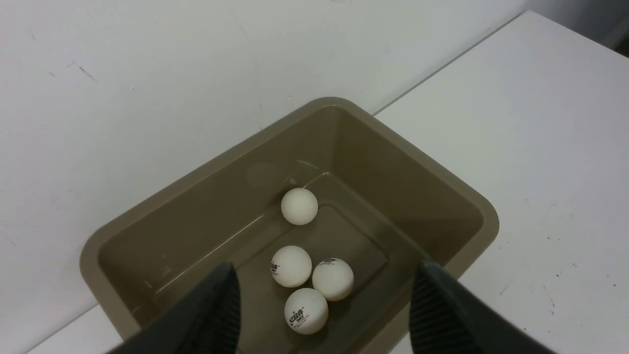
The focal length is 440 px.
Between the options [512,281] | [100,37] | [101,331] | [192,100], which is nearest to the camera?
[100,37]

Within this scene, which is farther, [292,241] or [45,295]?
[292,241]

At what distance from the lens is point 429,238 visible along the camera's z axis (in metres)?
0.457

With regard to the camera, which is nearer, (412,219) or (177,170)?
(177,170)

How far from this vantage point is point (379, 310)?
42.7 centimetres

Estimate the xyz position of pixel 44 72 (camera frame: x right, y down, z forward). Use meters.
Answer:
(-0.159, -0.065, 0.260)

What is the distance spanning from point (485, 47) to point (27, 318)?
69.6cm

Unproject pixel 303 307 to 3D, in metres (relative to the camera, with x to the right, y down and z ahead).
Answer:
(-0.012, 0.108, 0.384)

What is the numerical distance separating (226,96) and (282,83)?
0.217ft

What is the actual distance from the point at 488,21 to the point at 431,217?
40.8 cm

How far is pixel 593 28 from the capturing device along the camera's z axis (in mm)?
1130

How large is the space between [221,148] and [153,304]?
15.9 centimetres

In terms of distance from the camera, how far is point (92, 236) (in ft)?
1.181

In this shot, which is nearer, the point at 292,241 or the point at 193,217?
the point at 193,217

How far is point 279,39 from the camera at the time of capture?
15.19 inches

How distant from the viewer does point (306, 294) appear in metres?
0.392

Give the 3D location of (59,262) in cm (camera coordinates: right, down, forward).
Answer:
(-20.6, 6.4, 35.8)

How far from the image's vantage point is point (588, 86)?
66.4 centimetres

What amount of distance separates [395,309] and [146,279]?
9.19 inches

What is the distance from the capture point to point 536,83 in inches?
26.06

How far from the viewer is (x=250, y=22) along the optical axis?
1.148 feet

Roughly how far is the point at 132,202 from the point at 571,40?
72.6 cm

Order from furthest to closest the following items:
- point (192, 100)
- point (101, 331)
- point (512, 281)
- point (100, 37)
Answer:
point (512, 281) > point (101, 331) > point (192, 100) > point (100, 37)
